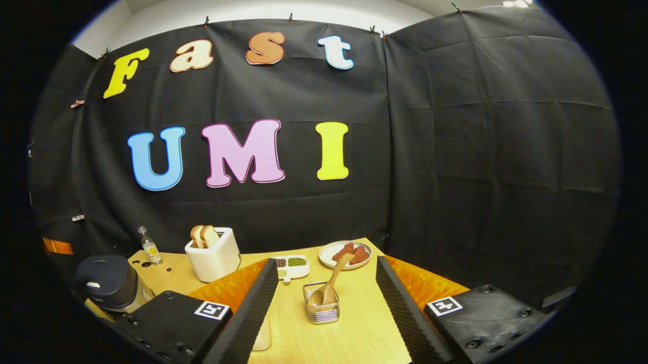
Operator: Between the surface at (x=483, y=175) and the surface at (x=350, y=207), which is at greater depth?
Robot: surface at (x=350, y=207)
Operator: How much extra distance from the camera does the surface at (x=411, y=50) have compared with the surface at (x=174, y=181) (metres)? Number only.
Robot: 0.183
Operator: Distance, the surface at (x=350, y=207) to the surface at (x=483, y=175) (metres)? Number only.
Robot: 0.681
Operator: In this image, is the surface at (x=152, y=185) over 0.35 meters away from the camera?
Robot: Yep.
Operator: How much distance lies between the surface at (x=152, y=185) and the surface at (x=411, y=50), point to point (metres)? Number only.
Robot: 1.630
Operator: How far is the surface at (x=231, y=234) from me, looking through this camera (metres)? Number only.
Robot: 0.664
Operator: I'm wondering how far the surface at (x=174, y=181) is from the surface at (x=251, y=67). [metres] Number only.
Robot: 0.688
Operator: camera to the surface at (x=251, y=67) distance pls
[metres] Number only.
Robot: 0.758
